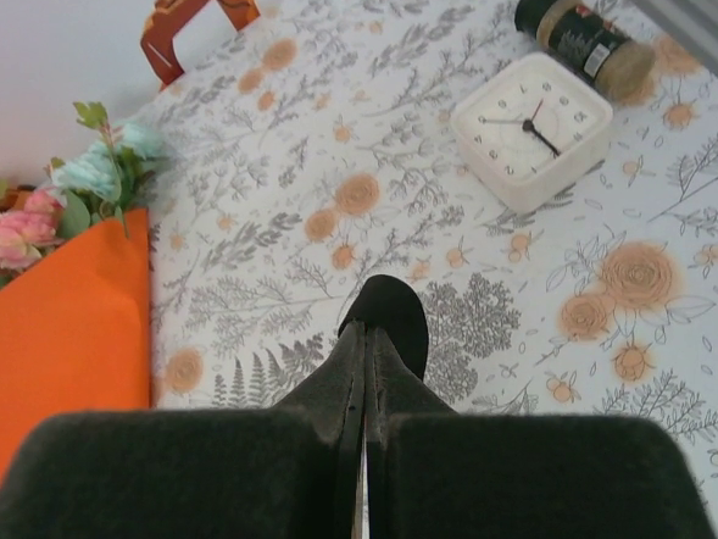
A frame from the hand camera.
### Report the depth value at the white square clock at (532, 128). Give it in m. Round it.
0.33 m

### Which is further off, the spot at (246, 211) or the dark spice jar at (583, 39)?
the spot at (246, 211)

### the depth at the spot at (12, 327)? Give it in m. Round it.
0.44 m

